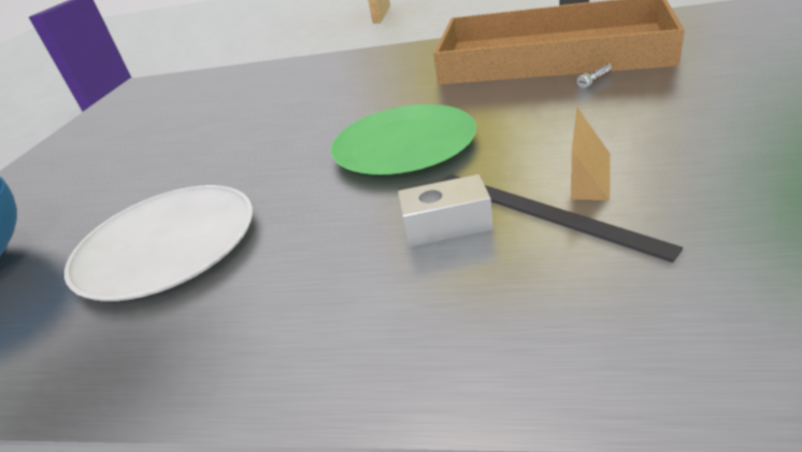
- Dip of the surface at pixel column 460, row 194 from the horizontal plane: 0 degrees
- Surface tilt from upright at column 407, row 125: 90 degrees
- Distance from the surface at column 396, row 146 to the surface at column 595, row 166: 21 centimeters
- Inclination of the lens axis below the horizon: 35 degrees
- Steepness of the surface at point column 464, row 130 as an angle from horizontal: 23 degrees
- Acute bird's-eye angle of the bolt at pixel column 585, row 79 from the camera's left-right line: 39 degrees
